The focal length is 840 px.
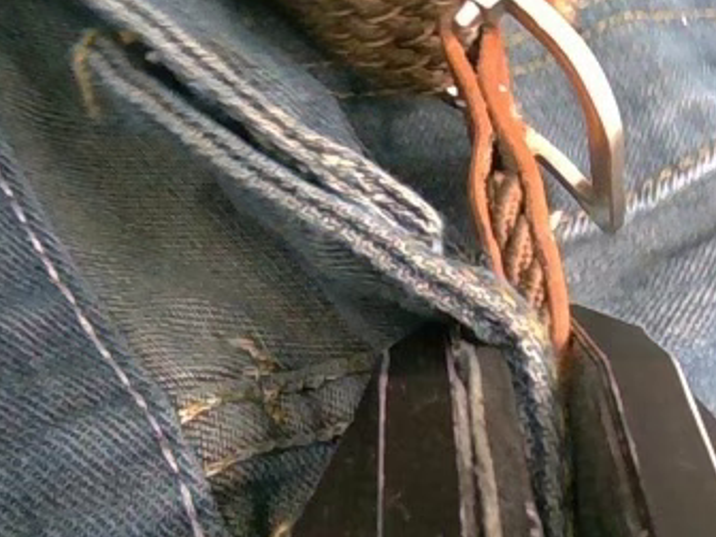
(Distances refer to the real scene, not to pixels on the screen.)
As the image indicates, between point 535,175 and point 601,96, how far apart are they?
0.012 metres

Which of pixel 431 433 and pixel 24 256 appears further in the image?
pixel 24 256

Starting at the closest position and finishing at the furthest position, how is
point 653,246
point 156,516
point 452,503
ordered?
point 452,503, point 156,516, point 653,246

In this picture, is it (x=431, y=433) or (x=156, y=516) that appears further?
(x=156, y=516)

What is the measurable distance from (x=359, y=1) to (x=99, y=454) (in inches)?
2.29

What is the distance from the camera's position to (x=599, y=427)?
2.60 inches

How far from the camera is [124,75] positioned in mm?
104

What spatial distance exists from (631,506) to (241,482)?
47 mm

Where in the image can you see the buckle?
(533,37)

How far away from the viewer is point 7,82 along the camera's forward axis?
114 mm

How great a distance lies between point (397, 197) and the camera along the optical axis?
8.3 centimetres

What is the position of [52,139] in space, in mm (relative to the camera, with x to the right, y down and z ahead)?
(-39, -16, 111)

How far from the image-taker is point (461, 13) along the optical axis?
0.300 ft

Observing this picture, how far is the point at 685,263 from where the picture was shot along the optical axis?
0.121m

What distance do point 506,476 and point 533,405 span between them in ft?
0.033

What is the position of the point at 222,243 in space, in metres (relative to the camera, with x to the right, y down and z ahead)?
(-0.017, -0.003, 0.108)

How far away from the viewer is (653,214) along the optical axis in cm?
12.3

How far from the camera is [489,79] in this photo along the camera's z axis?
91 millimetres
